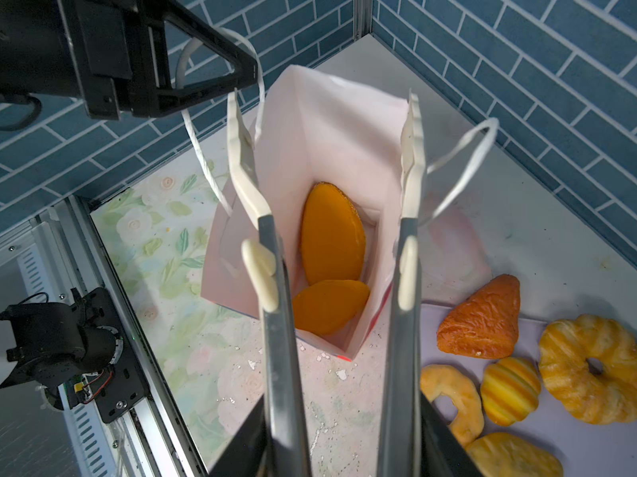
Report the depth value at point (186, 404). 17 in
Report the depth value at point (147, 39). 6 in
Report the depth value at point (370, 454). 14 in
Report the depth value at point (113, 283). 20 in
